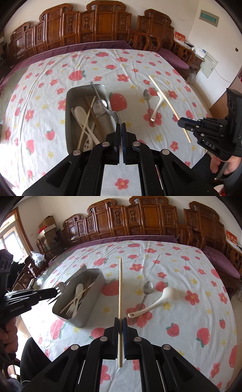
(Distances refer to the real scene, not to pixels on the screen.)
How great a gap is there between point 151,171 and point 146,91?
340 mm

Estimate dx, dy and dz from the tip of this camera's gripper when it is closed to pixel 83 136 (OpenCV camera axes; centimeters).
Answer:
(-10.1, 5.5, 9.3)

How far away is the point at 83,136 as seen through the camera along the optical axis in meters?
0.23

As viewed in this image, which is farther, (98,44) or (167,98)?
(98,44)

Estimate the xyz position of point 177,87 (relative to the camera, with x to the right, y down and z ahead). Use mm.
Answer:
(302, -79, 428)

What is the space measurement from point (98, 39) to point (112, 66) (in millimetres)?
885

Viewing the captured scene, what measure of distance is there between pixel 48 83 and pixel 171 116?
544 millimetres

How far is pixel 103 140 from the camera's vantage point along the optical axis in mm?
232

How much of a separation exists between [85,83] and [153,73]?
348 mm

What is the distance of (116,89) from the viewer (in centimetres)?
35.2

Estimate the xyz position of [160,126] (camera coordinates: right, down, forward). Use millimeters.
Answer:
(130, 80, 280)

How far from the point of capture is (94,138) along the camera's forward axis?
8.71 inches

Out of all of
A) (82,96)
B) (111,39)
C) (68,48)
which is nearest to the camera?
(82,96)

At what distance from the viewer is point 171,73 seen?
51.5 cm

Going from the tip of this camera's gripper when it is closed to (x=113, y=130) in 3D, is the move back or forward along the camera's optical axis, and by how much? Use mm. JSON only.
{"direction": "forward", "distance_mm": 123}

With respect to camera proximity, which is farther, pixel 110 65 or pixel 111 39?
pixel 111 39

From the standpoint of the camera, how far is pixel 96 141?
0.22 m

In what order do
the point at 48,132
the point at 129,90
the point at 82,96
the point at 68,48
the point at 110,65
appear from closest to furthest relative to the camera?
the point at 48,132, the point at 82,96, the point at 129,90, the point at 110,65, the point at 68,48

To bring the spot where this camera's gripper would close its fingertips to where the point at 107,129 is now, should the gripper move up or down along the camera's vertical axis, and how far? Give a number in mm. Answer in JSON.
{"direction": "down", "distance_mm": 41}

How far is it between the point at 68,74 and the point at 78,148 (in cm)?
33.6

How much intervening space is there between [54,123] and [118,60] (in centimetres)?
44.6

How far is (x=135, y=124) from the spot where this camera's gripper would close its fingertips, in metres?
0.15

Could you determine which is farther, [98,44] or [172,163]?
[98,44]

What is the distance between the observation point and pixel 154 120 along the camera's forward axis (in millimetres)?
272

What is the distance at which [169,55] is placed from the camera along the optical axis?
3.274 ft

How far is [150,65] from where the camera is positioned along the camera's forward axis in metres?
0.53

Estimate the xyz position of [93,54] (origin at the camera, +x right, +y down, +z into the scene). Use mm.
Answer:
(-176, -313, 521)
